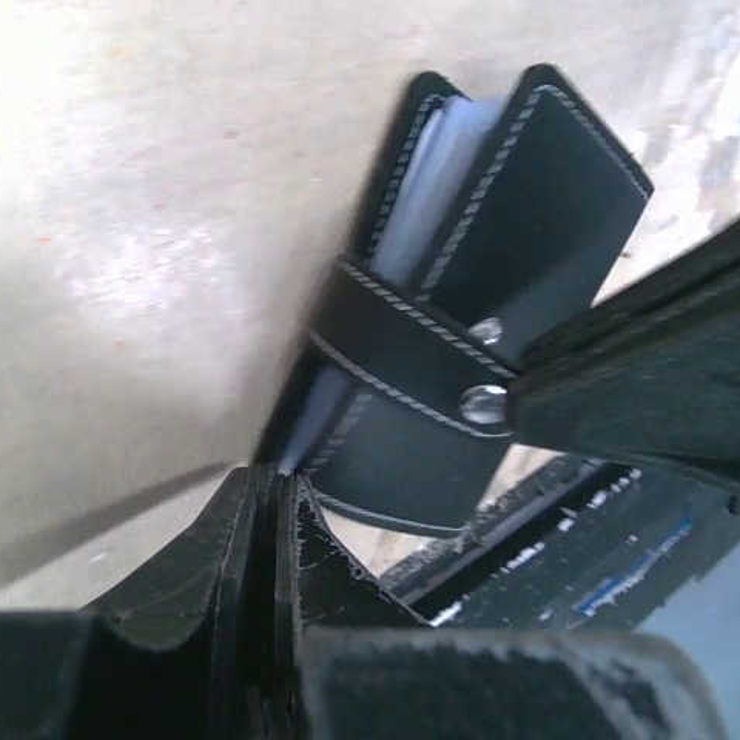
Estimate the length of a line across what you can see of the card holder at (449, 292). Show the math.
Real size ≈ 10.7 cm
Edges: (342, 513), (561, 75)
Size in the image = sqrt((561 - 342)^2 + (513 - 75)^2) = 490 px
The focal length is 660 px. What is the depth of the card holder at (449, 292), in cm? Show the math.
Depth = focal length * real size / size in the image = 660 * 10.7 / 490 = 14.4 cm
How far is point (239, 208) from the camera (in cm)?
13.5
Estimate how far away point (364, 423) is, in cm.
15.0
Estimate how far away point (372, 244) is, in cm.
14.9
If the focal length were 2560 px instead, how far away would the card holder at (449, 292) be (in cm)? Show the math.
Depth = focal length * real size / size in the image = 2560 * 10.7 / 490 = 55.9 cm
